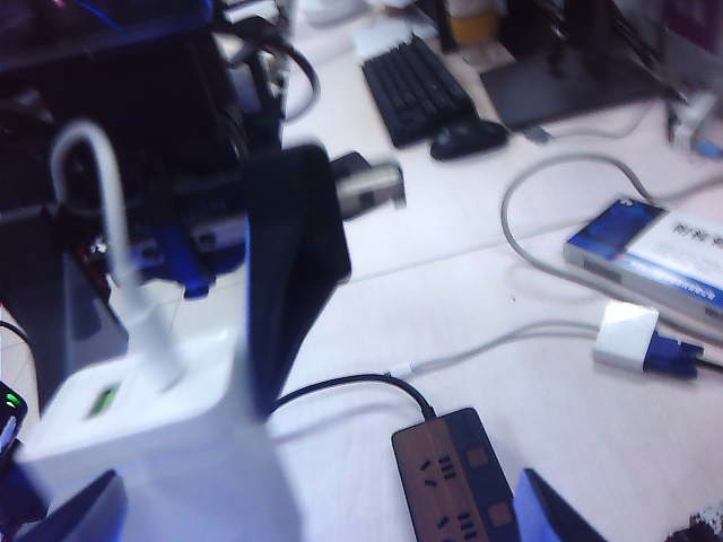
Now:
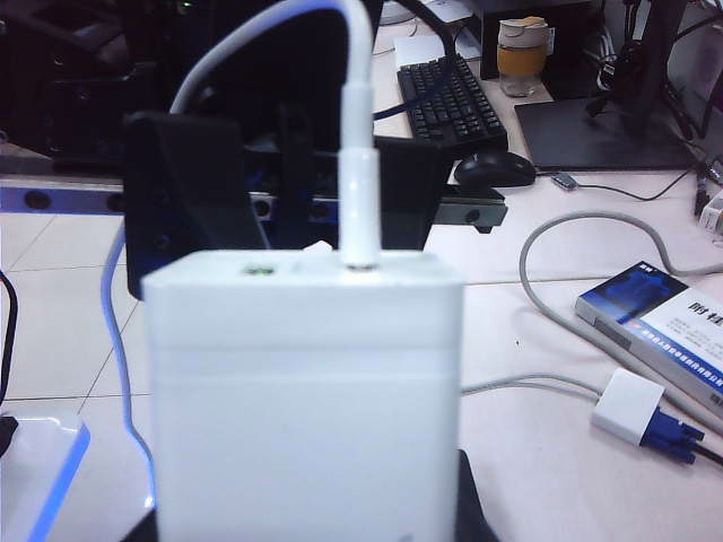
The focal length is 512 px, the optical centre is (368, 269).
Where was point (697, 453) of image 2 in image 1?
[699, 367]
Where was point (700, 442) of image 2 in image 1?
[701, 356]
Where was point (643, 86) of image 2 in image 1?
[596, 26]
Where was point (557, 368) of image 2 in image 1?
[554, 315]
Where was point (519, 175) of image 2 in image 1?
[492, 139]
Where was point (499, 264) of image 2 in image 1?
[485, 228]
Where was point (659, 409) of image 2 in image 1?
[656, 333]
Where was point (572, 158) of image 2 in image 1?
[541, 111]
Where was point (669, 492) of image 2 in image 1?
[678, 410]
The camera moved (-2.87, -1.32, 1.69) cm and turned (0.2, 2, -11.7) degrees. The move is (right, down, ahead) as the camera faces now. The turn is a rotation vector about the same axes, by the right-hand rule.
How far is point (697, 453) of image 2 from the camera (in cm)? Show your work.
In image 1: (699, 367)
Lens distortion: small
With the camera's turn undone = (699, 367) rotated by (-0.2, -2, 11.7) degrees = (648, 429)
Shift in x = 648 - 697 = -49 px
Pixels from centre = 648 - 368 = 280 px
Depth = (focal length * move right - pixels from centre * move ahead) / shift = (512 * (-2.87) - 280 * 1.69) / (-49) = (-1469.44 - 473.2) / (-49) = -1942.64 / (-49) = 39.6 cm
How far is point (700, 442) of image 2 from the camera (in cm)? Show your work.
In image 1: (701, 356)
Lens distortion: small
With the camera's turn undone = (701, 356) rotated by (-0.2, -2, 11.7) degrees = (652, 419)
Shift in x = 652 - 700 = -48 px
Pixels from centre = 652 - 368 = 284 px
Depth = (focal length * move right - pixels from centre * move ahead) / shift = (512 * (-2.87) - 284 * 1.69) / (-48) = (-1469.44 - 479.96) / (-48) = -1949.4 / (-48) = 40.6 cm
